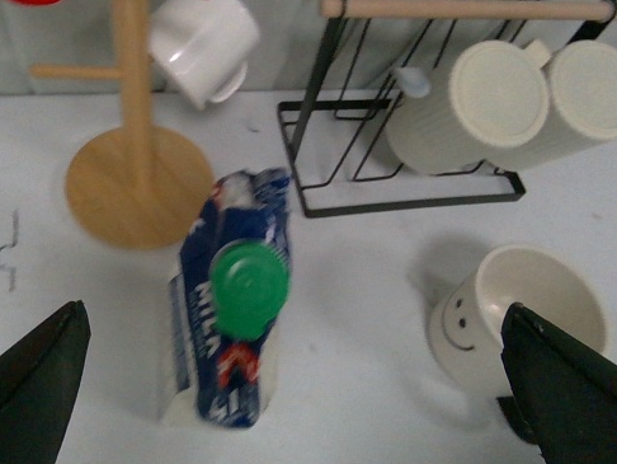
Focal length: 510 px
Operator: With x increasing rightward, is the step dx from the wooden mug tree to the image centre positive?
A. yes B. no
Robot: A. yes
Operator: If this image were rotated 180 degrees, which side of the gripper would the wooden mug tree be on, right or left?
A. left B. right
Robot: B. right
